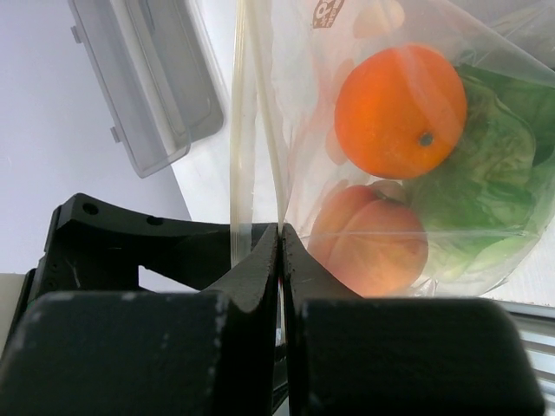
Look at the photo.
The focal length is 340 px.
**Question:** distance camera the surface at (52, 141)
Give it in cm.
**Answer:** It's roughly 71.8 cm from the lens.

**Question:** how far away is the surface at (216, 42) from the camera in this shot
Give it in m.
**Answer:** That's 0.503 m.

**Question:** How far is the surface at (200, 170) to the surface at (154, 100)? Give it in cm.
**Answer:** Straight line: 17.5 cm.

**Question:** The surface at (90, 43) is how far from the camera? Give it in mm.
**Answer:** Approximately 786 mm.

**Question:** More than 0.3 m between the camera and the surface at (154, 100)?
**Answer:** yes

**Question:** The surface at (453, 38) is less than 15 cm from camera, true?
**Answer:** no

